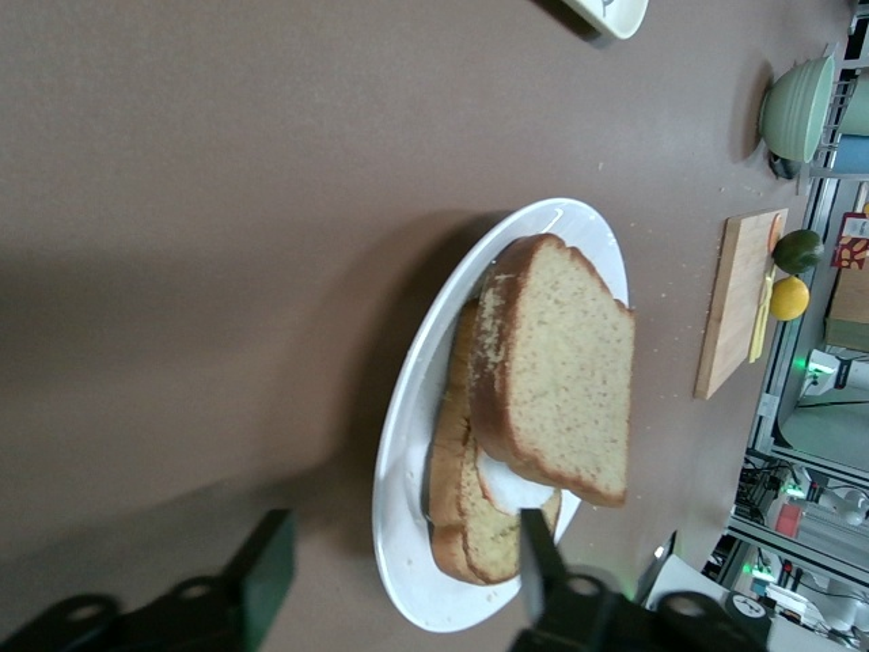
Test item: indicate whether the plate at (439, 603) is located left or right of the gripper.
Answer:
Right
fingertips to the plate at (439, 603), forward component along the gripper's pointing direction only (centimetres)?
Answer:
7.9 cm
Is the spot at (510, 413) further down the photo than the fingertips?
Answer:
No
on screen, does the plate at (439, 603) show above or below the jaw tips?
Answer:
Below
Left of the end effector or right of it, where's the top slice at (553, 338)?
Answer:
Right
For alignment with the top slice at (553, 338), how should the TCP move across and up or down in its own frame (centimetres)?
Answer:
5.9 cm right, then 5.4 cm up
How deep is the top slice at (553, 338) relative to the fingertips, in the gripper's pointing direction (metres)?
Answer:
0.064 m
